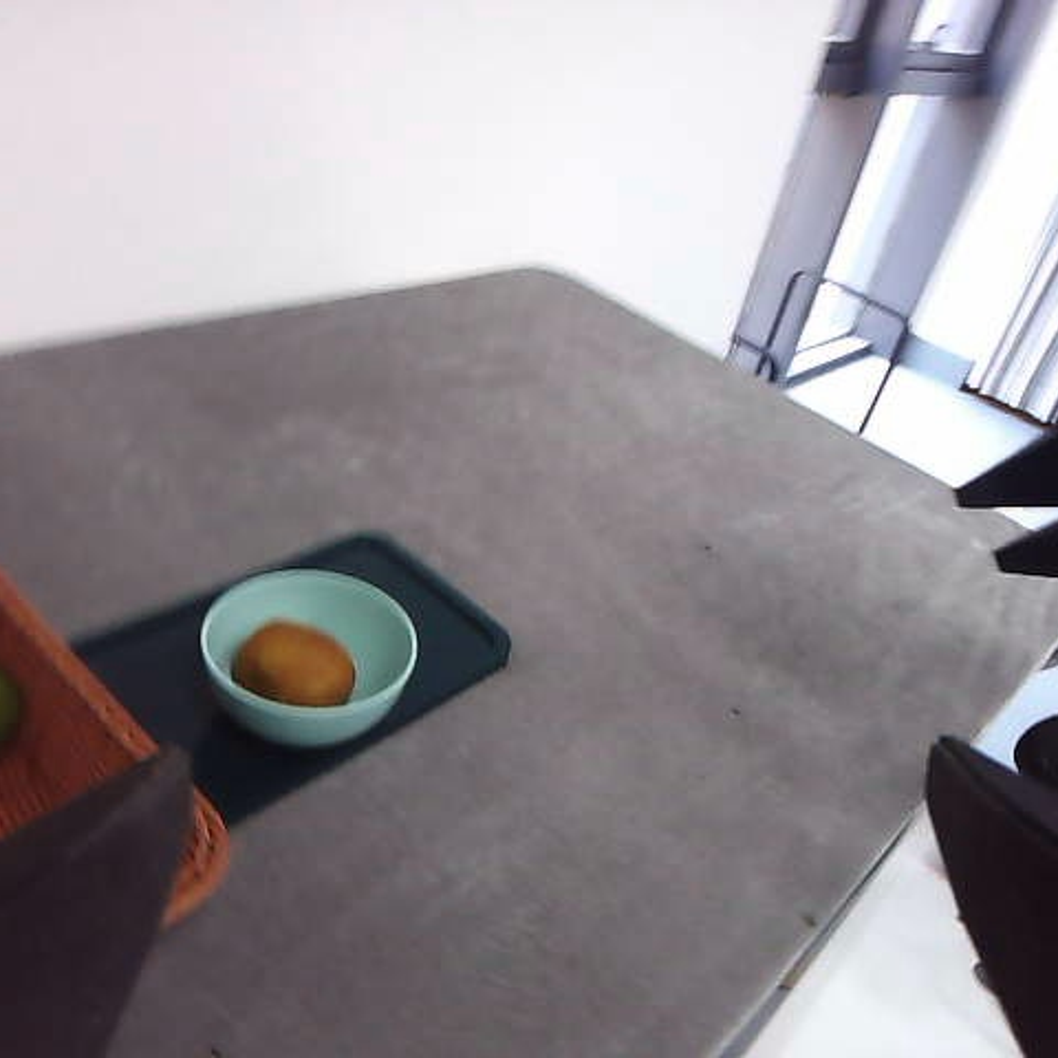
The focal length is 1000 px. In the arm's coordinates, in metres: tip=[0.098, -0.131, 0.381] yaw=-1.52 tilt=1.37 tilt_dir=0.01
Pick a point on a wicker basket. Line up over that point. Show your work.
Wicker basket: pixel (78, 739)
Spot straight below the gripper: below the image
Gap right in the image ≈ -0.181 m
Gap up in the image ≈ 0.277 m
Image right, in the arm's axes = (cos(yaw), sin(yaw)) = (cos(-1.52), sin(-1.52)) = (0.051, -0.999)
Image up, in the arm's axes = (-sin(yaw), cos(yaw)) = (0.999, 0.051)
Move = gap right · image right + gap up · image up = -0.181 · (0.051, -0.999) + 0.277 · (0.999, 0.051) = (0.267, 0.195) m
Goal = tip + move = (0.098, -0.131) + (0.267, 0.195) = (0.365, 0.064) m
Length of the move = √(0.267² + 0.195²) = 0.331 m
Lined up to begin with (within 0.02 m)? 0.331 ≥ 0.02, so no
